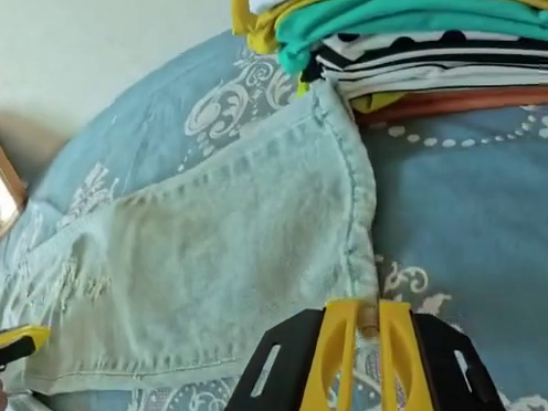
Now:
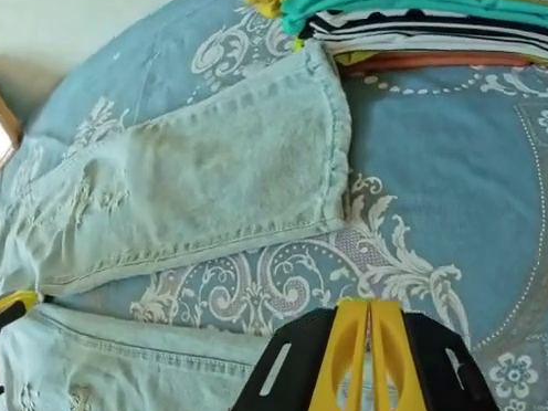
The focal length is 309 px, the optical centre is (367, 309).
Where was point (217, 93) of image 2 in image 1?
[208, 157]
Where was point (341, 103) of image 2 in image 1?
[362, 162]
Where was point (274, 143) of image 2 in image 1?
[275, 221]
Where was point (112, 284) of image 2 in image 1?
[92, 393]
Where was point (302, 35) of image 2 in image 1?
[306, 76]
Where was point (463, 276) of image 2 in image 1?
out of view
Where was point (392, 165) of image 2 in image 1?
[440, 247]
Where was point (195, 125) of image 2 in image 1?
[182, 198]
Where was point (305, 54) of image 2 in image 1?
[312, 98]
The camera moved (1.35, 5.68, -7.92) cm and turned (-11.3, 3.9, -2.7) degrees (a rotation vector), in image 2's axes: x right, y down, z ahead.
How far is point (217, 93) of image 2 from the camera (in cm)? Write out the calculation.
Match in image 1: (208, 157)
Lens distortion: too large to triangulate
Estimated depth ≈ 32.0 cm
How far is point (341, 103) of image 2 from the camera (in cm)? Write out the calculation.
Match in image 1: (362, 162)
Lens distortion: too large to triangulate
Estimated depth ≈ 26.2 cm
